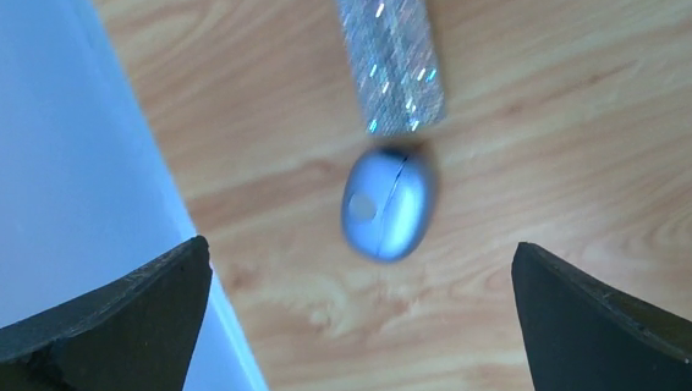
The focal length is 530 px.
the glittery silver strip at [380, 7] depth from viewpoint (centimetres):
23
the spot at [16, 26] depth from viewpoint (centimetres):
36
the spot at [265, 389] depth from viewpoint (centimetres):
41
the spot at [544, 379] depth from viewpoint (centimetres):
12
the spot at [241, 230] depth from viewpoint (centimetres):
35
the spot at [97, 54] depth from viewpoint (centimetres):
40
